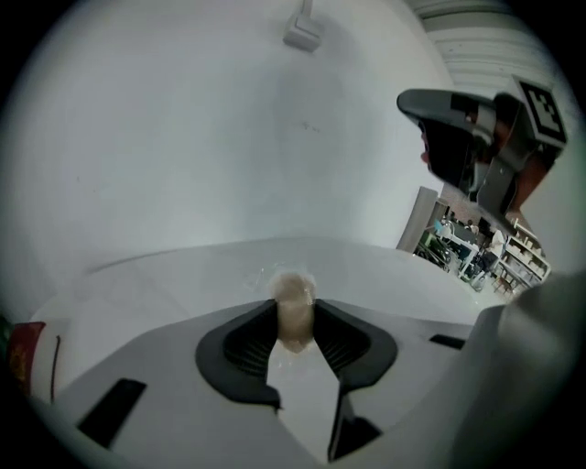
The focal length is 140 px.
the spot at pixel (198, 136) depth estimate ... 205 mm
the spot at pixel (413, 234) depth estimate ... 791 mm
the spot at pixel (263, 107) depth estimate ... 228 mm
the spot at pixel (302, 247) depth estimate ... 381 mm
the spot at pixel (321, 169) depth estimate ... 361 mm
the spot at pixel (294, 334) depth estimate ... 89 mm
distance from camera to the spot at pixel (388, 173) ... 496 mm
